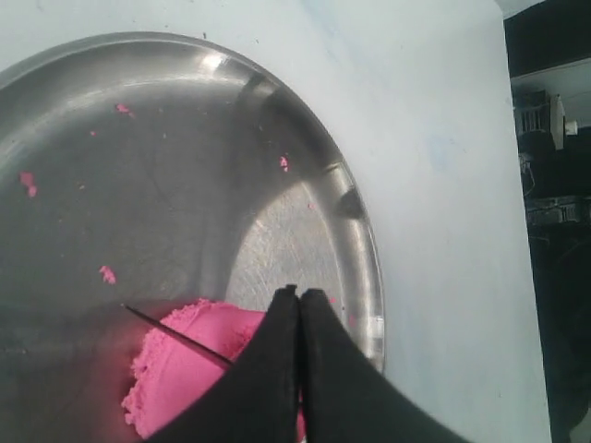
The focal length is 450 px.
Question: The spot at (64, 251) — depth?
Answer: 0.163m or so.

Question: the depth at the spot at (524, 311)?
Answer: Depth: 0.624m.

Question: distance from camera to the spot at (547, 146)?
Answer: The depth is 3.009m.

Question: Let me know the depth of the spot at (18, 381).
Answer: Maybe 0.146m.

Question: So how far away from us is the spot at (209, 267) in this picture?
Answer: Looks like 0.212m.

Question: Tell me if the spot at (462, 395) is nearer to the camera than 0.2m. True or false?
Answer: false

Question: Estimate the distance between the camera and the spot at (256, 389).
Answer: About 0.072m from the camera.

